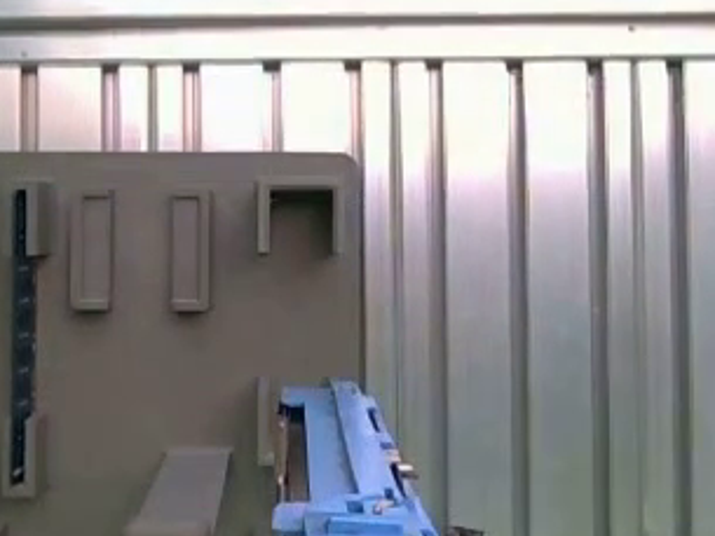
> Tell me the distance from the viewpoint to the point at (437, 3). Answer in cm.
44.5 cm
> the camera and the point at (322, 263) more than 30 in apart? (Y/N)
N
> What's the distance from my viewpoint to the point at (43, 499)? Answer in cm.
43.4 cm
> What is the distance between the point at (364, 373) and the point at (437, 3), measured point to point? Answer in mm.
182 mm
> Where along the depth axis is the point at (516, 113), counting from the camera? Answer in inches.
17.9 in
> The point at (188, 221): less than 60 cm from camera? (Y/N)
Y
